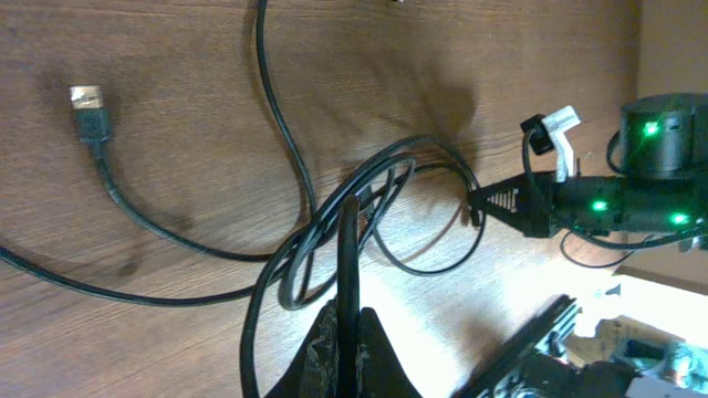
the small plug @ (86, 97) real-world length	3.4 cm.
